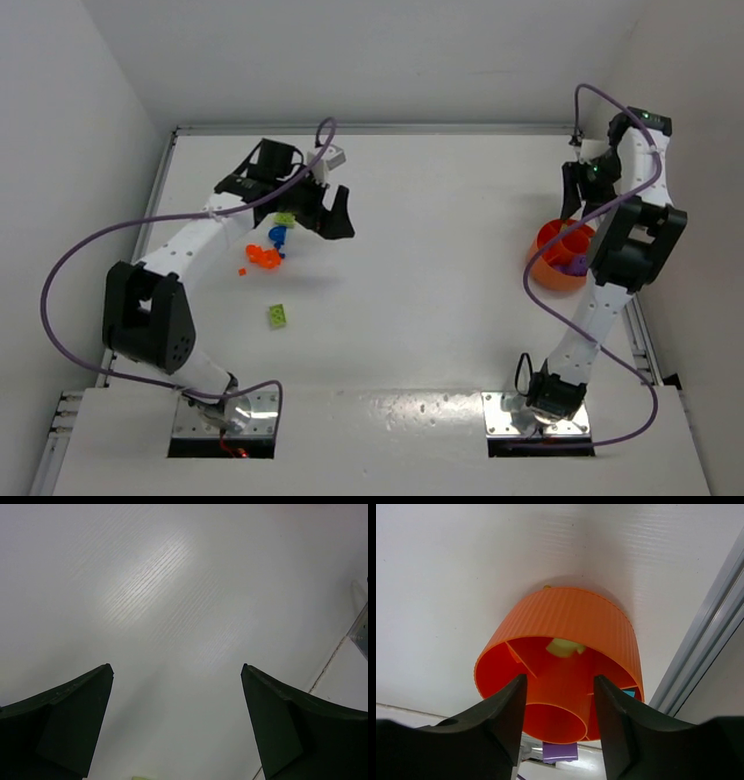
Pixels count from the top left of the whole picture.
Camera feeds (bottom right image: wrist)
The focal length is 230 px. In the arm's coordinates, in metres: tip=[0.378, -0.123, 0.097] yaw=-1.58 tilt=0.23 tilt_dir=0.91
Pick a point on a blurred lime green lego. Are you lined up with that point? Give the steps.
Blurred lime green lego: at (563, 646)
Spot straight below the gripper: (580, 594)
Error right in the image: about -0.007 m
Error up in the image: about -0.019 m
Image right, in the arm's axes = (cos(yaw), sin(yaw)) = (cos(-1.58), sin(-1.58)) = (-0.009, -1.000)
Image up, in the arm's axes = (-sin(yaw), cos(yaw)) = (1.000, -0.009)
Move = error right * image right + error up * image up = -0.007 * (-0.009, -1.000) + (-0.019) * (1.000, -0.009) = (-0.019, 0.007) m
Goal = tip + move = (0.378, -0.123) + (-0.019, 0.007) = (0.359, -0.116) m
Distance to move = sqrt((-0.019)^2 + 0.007^2) = 0.02025 m
Lined up (within 0.02 m)? 0.02025 >= 0.02, so no
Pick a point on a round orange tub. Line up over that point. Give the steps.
Round orange tub: at (565, 622)
Spot straight below the gripper: (580, 594)
Error right in the image: about -0.002 m
Error up in the image: about 0.021 m, after correcting for the viewing angle (in raw pixels, the point is below the landing spot)
Image right, in the arm's axes = (cos(yaw), sin(yaw)) = (cos(-1.58), sin(-1.58)) = (-0.009, -1.000)
Image up, in the arm's axes = (-sin(yaw), cos(yaw)) = (1.000, -0.009)
Move = error right * image right + error up * image up = -0.002 * (-0.009, -1.000) + 0.021 * (1.000, -0.009) = (0.021, 0.002) m
Goal = tip + move = (0.378, -0.123) + (0.021, 0.002) = (0.399, -0.121) m
Distance to move = sqrt(0.021^2 + 0.002^2) = 0.021 m
Already lined up (within 0.02 m)? 0.021 >= 0.02, so no
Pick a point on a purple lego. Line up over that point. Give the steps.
Purple lego: at (560, 752)
Spot straight below the gripper: (580, 594)
Error right in the image: about 0.001 m
Error up in the image: about -0.093 m
Image right, in the arm's axes = (cos(yaw), sin(yaw)) = (cos(-1.58), sin(-1.58)) = (-0.009, -1.000)
Image up, in the arm's axes = (-sin(yaw), cos(yaw)) = (1.000, -0.009)
Move = error right * image right + error up * image up = 0.001 * (-0.009, -1.000) + (-0.093) * (1.000, -0.009) = (-0.093, 0.000) m
Goal = tip + move = (0.378, -0.123) + (-0.093, 0.000) = (0.285, -0.123) m
Distance to move = sqrt((-0.093)^2 + 0.000^2) = 0.093 m
Already lined up (within 0.02 m)? 0.093 >= 0.02, so no
